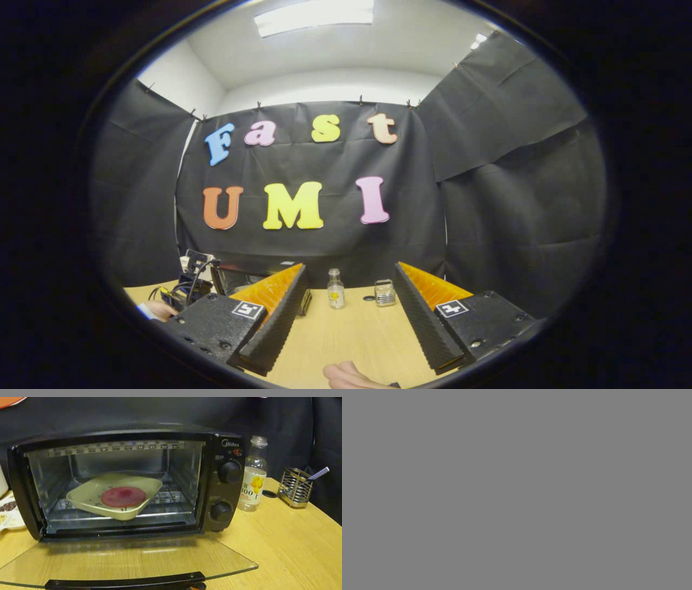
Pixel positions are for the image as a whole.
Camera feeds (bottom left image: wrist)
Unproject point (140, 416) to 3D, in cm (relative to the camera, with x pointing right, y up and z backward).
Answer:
(-8.6, 28.0, -55.9)

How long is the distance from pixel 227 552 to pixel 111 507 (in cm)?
20.4

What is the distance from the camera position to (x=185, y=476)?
1.092ft

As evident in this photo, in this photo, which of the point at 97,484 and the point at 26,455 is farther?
the point at 97,484

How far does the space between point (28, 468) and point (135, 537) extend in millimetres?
196

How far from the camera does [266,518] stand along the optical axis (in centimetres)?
39.7

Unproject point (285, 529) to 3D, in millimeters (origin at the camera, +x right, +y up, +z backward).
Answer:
(253, -79, -358)

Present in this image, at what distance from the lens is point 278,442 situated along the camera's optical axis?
705 mm

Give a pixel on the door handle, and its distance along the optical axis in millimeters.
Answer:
(125, 585), 133 millimeters

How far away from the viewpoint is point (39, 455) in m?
0.200

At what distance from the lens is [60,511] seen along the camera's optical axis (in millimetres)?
283

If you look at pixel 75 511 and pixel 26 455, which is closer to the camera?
pixel 26 455

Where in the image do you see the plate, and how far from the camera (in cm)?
[114,497], 31.5 cm

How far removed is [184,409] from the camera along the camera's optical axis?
0.584m

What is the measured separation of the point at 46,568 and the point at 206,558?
9.64 inches

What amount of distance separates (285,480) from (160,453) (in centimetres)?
35.5

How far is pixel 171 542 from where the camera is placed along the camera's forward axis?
1.002ft

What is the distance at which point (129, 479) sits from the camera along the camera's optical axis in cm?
38.6

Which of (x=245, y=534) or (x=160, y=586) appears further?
(x=245, y=534)
